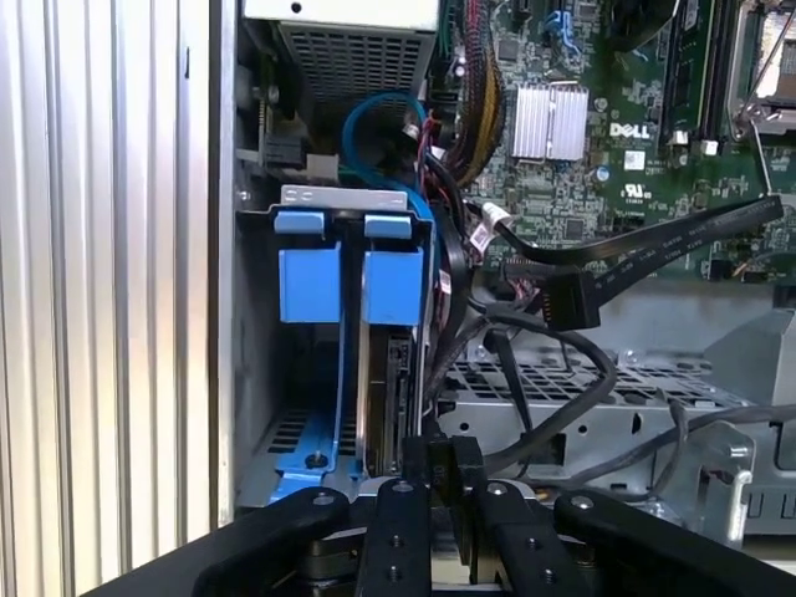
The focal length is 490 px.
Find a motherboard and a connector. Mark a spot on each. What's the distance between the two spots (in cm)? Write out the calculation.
Motherboard: pixel (642, 173), depth ~ 31.2 cm
Connector: pixel (570, 307), depth ~ 11.9 cm
Gap across the image ~ 14.2 cm
Depth gap = 31.2 - 11.9 = 19.3 cm
Distance = sqrt(gap across the image**2 + depth gap**2) = sqrt(14.2**2 + 19.3**2) = 24.0 cm
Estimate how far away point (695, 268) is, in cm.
32.4
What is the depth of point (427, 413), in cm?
22.7
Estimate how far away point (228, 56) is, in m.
0.151
